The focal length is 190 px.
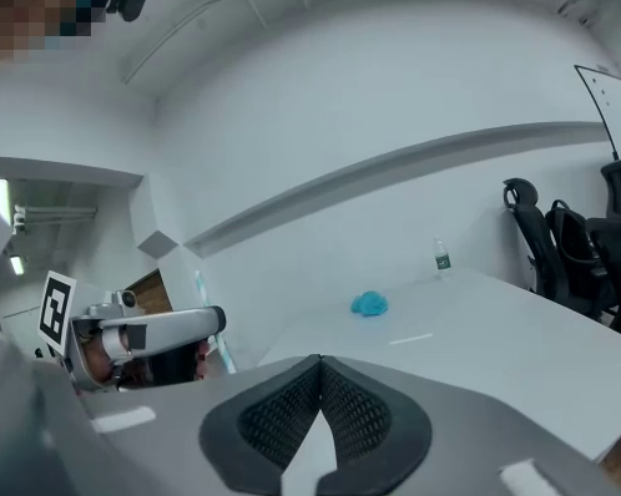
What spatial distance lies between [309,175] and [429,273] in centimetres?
93.4

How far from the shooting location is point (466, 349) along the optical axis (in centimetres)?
32.2

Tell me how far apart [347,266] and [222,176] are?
1.05 m

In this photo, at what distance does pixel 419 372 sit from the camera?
331 millimetres

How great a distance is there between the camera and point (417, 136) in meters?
0.90

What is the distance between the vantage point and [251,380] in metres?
0.07

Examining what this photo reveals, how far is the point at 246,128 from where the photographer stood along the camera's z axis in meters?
1.18

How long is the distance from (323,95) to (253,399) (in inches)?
55.75

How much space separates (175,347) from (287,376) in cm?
10.8

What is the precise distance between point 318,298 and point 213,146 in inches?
52.44

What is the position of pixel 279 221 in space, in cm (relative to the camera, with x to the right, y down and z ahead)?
(-20.7, -18.3, 127.8)

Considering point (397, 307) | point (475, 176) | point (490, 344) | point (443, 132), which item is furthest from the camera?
point (475, 176)

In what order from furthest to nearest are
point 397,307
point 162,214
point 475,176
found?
point 162,214
point 475,176
point 397,307

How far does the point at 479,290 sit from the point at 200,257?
5.998 ft

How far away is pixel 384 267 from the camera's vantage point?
1102 mm

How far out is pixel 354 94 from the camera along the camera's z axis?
98.3 cm

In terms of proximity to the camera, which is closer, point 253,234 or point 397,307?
point 397,307

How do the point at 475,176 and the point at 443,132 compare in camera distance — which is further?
the point at 475,176

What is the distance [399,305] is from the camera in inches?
28.47

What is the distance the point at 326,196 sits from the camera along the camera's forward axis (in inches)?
46.79

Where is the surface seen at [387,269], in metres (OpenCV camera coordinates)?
(0.472, 0.130, 1.098)

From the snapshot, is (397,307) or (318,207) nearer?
(397,307)

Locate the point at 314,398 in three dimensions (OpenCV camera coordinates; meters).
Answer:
(0.001, 0.085, 0.089)
